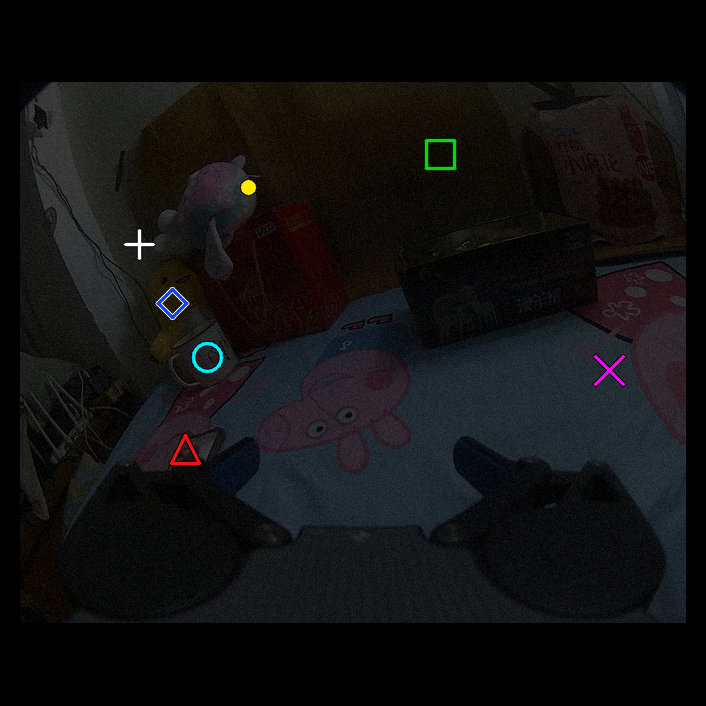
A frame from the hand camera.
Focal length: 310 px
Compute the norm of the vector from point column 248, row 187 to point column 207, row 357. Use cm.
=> ~28.0 centimeters
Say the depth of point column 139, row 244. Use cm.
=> ~56.2 centimeters
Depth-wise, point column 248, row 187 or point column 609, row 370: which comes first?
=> point column 609, row 370
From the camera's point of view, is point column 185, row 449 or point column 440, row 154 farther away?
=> point column 440, row 154
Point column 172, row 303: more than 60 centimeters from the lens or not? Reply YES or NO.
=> NO
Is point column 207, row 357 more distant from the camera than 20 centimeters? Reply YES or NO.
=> YES
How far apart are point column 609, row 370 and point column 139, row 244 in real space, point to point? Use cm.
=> ~86.9 centimeters
